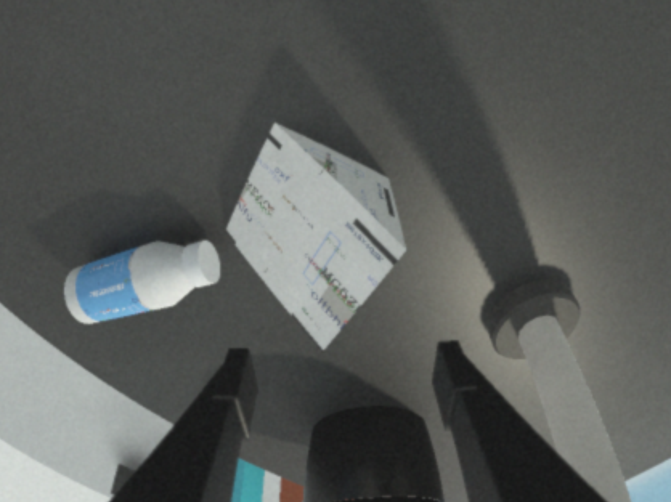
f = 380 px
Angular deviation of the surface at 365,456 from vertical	4 degrees
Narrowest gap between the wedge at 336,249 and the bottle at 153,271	1.3 centimeters
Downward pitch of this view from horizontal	53 degrees
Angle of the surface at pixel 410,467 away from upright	3 degrees
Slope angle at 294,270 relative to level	44 degrees
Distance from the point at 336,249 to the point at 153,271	12.7 centimeters
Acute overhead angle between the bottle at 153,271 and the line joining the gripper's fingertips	14 degrees
